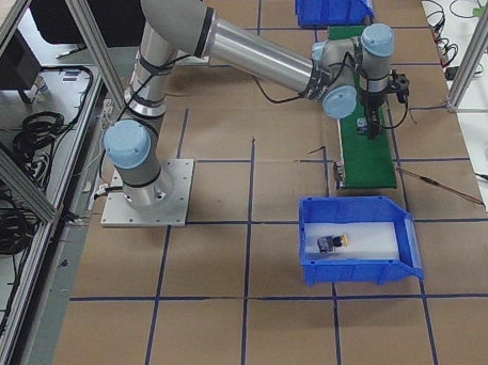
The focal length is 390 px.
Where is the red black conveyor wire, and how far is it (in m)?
(430, 180), 1.251 m
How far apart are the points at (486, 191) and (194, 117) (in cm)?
103.6
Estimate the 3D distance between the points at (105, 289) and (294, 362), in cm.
54.9
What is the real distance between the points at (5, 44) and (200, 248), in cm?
133.0
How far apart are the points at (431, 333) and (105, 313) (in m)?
0.85
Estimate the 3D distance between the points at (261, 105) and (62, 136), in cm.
145.6
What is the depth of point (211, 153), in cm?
131.8
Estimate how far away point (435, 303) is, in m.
1.05
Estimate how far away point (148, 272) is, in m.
1.10
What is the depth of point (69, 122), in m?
2.31
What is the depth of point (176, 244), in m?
1.15
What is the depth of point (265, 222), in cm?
118.4
